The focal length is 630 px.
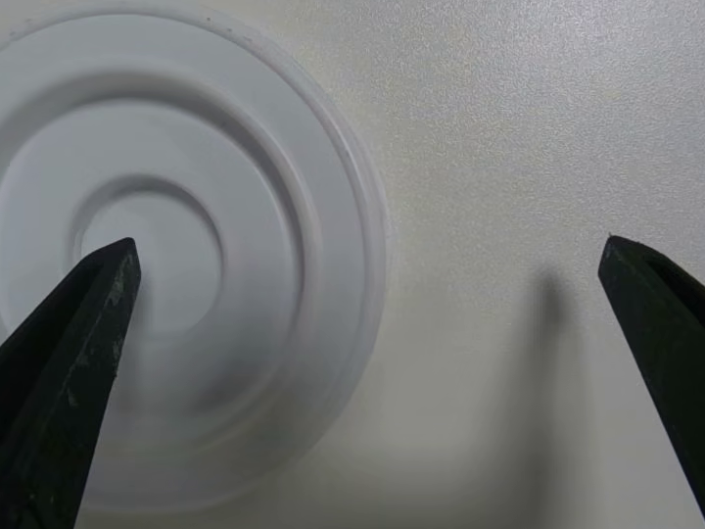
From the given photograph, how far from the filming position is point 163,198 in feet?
0.451

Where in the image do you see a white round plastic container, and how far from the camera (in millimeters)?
(185, 259), 140 millimeters

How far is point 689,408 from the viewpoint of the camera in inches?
3.81

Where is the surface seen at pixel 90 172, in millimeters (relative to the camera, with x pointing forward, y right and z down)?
(132, -56, -19)

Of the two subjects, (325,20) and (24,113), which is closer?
(24,113)

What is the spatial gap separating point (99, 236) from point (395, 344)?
7.4cm

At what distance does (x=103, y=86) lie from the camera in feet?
0.404

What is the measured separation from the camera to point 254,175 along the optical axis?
0.127m

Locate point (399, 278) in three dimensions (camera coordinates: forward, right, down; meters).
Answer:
(0.153, 0.011, 0.003)

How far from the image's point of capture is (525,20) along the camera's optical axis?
14.5cm

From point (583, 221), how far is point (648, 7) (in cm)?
4.9

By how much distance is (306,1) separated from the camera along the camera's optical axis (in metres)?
0.149

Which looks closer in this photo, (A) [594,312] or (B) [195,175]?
(B) [195,175]

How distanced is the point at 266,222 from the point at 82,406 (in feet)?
0.174

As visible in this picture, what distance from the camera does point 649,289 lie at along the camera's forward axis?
0.106 metres

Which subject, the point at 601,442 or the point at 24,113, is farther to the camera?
the point at 601,442

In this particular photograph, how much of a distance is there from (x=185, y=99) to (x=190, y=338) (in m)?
0.050

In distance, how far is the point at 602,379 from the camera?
0.495ft
